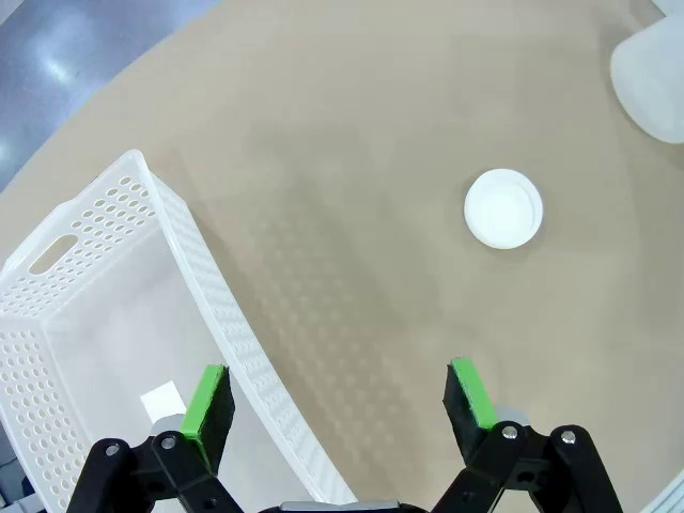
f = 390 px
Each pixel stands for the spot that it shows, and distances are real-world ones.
How far do you reckon pixel (409, 51) is from pixel (592, 170)? 174 mm
Tell me the distance between the camera and pixel (442, 297). 251 mm
Less than 140 mm from the camera: is that where pixel (592, 170) is? no
How far is pixel (510, 68) from me, looking through this camera? 268 mm
What distance separates pixel (593, 48) from the camera? 263 mm
